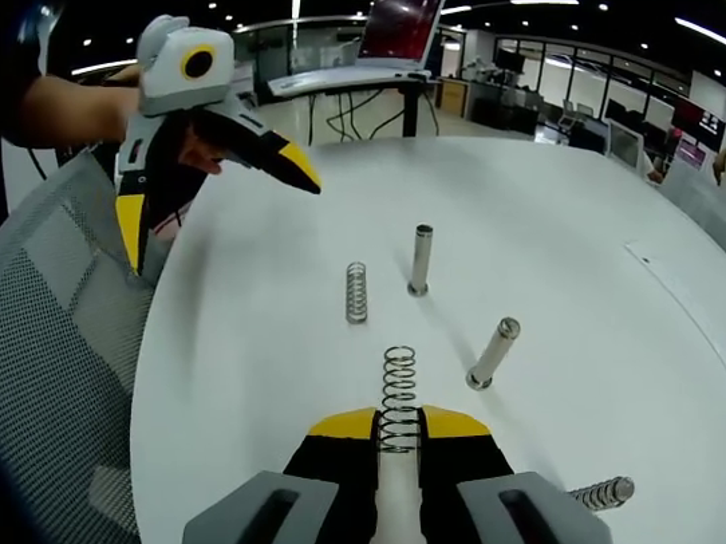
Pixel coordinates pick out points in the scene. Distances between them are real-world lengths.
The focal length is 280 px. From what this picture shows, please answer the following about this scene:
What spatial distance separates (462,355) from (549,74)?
6.74 metres

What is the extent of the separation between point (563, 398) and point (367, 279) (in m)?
0.18

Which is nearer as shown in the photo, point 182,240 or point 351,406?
point 351,406

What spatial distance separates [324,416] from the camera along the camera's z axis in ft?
0.49

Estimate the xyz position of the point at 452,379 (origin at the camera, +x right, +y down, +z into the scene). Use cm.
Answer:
(5.5, 6.8, 16.3)

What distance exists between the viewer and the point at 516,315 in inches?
7.83

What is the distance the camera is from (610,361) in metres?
0.15

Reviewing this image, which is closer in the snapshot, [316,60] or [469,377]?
[469,377]

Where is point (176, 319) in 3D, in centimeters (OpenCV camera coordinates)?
(-16.5, 3.9, 20.8)

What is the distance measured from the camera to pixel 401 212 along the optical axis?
320mm

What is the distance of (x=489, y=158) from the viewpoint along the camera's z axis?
1.589 ft

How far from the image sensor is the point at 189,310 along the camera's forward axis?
21.6 cm

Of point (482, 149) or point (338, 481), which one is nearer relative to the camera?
point (338, 481)

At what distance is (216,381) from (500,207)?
1.181 feet

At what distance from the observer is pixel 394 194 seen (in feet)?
1.16

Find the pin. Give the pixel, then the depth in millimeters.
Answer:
(492, 351), 135 millimeters

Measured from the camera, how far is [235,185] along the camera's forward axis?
41.4cm

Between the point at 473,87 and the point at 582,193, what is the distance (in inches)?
192.70

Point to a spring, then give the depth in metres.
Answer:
(401, 389), 0.161 metres
